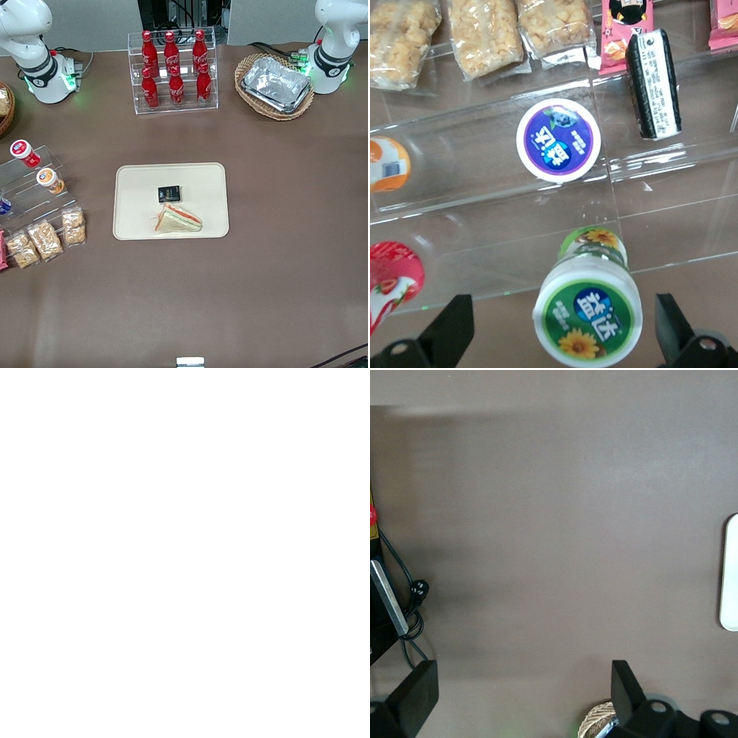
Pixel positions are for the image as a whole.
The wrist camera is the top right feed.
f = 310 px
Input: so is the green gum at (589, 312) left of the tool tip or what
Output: No.
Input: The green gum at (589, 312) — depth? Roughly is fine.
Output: Approximately 6 in.
